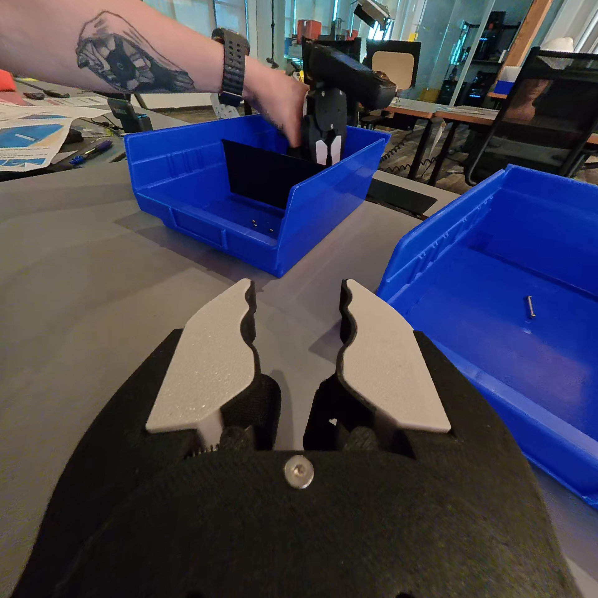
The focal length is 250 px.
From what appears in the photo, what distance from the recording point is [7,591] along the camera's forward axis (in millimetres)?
110

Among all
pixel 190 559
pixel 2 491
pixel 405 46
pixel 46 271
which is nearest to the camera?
pixel 190 559

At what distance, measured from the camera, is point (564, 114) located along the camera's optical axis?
4.336 ft

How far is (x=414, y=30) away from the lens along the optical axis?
4.799 metres

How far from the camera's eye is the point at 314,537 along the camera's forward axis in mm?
42

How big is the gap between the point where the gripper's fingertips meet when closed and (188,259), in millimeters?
194

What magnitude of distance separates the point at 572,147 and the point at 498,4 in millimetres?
5982

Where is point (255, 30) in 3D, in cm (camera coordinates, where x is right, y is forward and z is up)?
(-84.7, 492.6, 527.4)

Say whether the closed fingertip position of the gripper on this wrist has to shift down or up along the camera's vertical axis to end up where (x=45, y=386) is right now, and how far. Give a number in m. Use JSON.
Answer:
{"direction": "down", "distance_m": 0.069}

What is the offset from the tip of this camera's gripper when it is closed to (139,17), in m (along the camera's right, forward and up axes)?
(-0.164, 0.113, 0.280)

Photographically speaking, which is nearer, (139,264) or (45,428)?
(45,428)

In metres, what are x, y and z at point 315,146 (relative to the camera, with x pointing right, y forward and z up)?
(0.024, 0.354, 0.215)

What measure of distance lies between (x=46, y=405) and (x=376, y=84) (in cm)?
41.3

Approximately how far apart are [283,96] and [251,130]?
8.8cm

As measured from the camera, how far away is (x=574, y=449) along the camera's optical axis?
12.2 cm

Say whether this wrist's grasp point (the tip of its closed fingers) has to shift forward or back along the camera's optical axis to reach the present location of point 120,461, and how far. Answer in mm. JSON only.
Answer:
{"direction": "back", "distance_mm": 90}

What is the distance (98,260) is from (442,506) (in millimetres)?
346

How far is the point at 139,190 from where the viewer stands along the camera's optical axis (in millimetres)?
291

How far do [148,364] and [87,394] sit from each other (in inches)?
5.66

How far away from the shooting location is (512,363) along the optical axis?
0.217 meters

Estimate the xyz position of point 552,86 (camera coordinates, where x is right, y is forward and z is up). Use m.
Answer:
(1.292, 1.276, 1.083)

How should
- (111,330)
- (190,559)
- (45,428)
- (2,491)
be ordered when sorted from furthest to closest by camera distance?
(111,330) > (45,428) > (2,491) > (190,559)

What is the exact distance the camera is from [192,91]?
31.7 centimetres

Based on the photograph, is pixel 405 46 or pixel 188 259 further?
pixel 405 46

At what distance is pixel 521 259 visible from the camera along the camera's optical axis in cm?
32.2

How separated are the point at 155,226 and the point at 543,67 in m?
1.988
